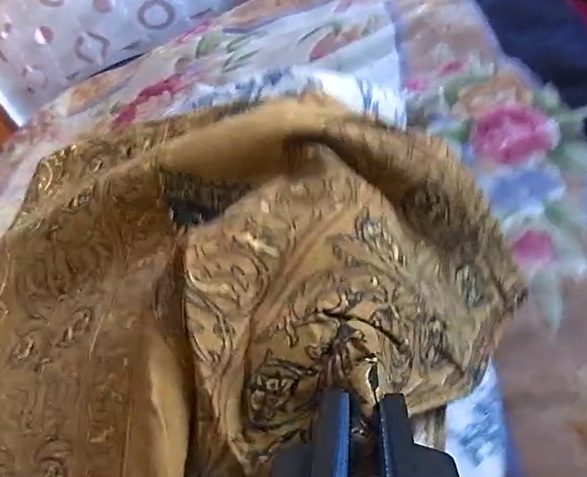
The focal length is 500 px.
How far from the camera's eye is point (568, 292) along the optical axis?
38.9 centimetres

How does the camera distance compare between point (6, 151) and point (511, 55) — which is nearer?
point (511, 55)

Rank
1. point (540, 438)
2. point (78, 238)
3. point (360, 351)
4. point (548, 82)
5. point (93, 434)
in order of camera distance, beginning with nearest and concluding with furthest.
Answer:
point (360, 351)
point (93, 434)
point (78, 238)
point (540, 438)
point (548, 82)

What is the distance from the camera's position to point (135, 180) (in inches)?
8.89

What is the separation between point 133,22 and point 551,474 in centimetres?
205.2

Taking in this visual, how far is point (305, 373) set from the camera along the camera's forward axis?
0.418ft

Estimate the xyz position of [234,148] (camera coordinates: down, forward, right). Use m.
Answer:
(-0.040, 0.220, -0.027)

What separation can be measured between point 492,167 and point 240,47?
71.0 centimetres

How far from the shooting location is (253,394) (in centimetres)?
13.1

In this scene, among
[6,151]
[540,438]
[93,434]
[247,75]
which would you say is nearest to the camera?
[93,434]

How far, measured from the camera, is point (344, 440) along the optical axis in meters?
0.096

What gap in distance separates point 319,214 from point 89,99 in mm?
1289

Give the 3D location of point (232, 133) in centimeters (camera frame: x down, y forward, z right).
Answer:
(-4.7, 22.2, -2.8)

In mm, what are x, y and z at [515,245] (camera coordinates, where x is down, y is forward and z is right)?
(5, 449, 213)

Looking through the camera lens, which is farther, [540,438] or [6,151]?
[6,151]

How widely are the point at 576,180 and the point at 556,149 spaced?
0.180ft

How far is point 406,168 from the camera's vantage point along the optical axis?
0.183 m

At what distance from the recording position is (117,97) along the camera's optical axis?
1180 mm

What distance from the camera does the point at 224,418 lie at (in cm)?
12.9

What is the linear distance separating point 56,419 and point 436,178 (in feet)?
0.573

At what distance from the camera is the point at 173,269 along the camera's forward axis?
0.178m

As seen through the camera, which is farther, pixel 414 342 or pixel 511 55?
pixel 511 55

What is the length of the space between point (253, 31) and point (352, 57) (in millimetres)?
359
